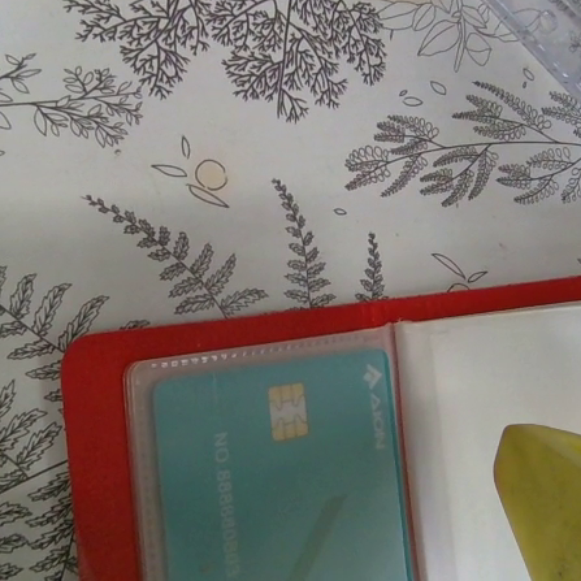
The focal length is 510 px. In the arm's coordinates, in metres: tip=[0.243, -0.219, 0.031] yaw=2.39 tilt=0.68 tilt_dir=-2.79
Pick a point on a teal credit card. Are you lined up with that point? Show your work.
Teal credit card: pixel (282, 476)
Where the gripper would land if lowered vertically: (231, 449)
Gap right in the image ≈ 0.010 m
Gap up in the image ≈ -0.005 m
Image right, in the arm's axes = (cos(yaw), sin(yaw)) = (cos(2.39), sin(2.39)) = (-0.731, 0.683)
Image up, in the arm's axes = (-sin(yaw), cos(yaw)) = (-0.683, -0.731)
Move = gap right × image right + gap up × image up = 0.010 × (-0.731, 0.683) + (-0.005) × (-0.683, -0.731) = (-0.004, 0.010) m
Target = tip + move = (0.243, -0.219) + (-0.004, 0.010) = (0.239, -0.209) m
Length of the move = √((-0.004)² + 0.010²) = 0.011 m
Lined up (within 0.02 m)? 0.011 < 0.02, so yes
